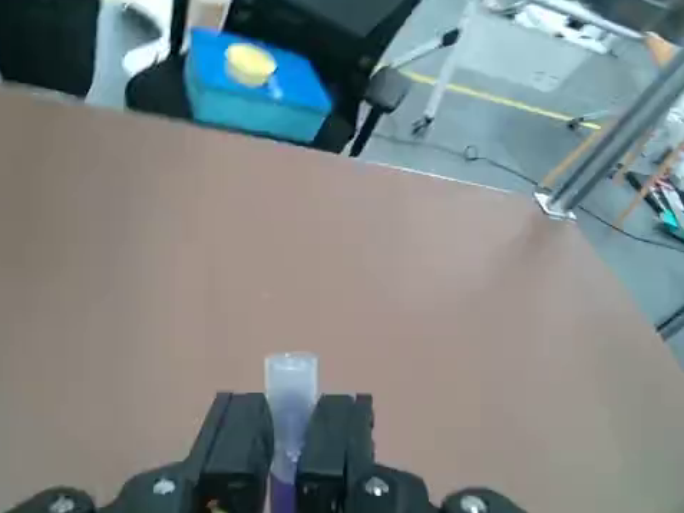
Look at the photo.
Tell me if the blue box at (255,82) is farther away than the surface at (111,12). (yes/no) No
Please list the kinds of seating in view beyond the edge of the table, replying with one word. Chair
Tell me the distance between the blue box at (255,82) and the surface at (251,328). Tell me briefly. Estimated: 0.86m.
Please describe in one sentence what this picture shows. A black gripper holds a translucent tube-like object with a purple lower part above a brown tabletop, while a blue box with a yellow round object on top rests on a black chair in the background.
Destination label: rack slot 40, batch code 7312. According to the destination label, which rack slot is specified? The label specifies rack slot 40.
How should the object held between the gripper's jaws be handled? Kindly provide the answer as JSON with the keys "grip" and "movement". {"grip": "gentle but secure, without squeezing hard", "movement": "slow and steady, avoiding knocks"}
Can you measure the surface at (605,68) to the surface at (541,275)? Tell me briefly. roughly 2.43m
